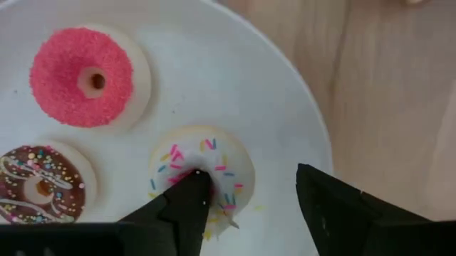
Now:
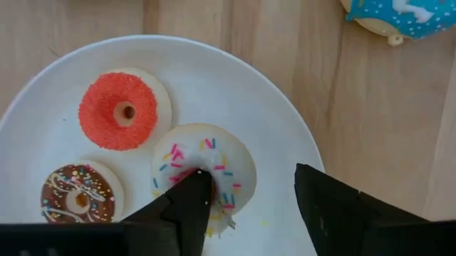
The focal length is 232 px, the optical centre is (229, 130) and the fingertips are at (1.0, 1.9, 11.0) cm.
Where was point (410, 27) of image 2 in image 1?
out of view
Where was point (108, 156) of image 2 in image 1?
[74, 135]
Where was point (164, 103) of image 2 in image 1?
[141, 69]
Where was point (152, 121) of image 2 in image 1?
[127, 91]
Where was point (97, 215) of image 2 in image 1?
[63, 205]
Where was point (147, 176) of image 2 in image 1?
[123, 157]
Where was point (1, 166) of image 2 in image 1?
out of view
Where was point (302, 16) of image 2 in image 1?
out of view
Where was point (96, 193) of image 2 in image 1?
[61, 180]
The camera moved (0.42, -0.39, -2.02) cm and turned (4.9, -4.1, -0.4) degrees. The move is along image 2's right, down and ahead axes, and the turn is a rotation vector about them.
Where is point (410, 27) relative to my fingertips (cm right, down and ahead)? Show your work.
In image 1: out of view, so can't triangulate
Depth by eye ≈ 11.6 cm
Right of the camera ≈ 9.2 cm
Down from the camera ≈ -5.3 cm
Offset = (right, down, depth) - fingertips = (9.2, -5.3, 11.6) - (1.0, 1.9, 11.0) = (8.2, -7.2, 0.6) cm
Between the fingers? no
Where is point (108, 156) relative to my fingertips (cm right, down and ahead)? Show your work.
In image 1: (74, 135)
Lens distortion: small
Without the rotation = (74, 135) rotated by (-4.9, 4.1, 0.4) degrees = (96, 153)
Disparity in x = 96 - 108 = -12 px
Pixels from centre = 96 - 229 = -133 px
Depth = (focal length × move right - pixels from centre × move ahead) / disparity = (232 × 0.42 - (-133) × (-2.02)) / (-12) = (97.44 - 268.66) / (-12) = -171.22 / (-12) = 14.3 cm
Right of the camera = (x - centre x) × depth / focal length = (108 - 229) × 14.3 / 232 = -7.5 cm
Down from the camera = (y - centre y) × depth / focal length = (156 - 130) × 14.3 / 232 = 1.6 cm
Offset = (right, down, depth) - fingertips = (-7.5, 1.6, 14.3) - (1.0, 1.9, 11.0) = (-8.5, -0.3, 3.3) cm
Between the fingers? no
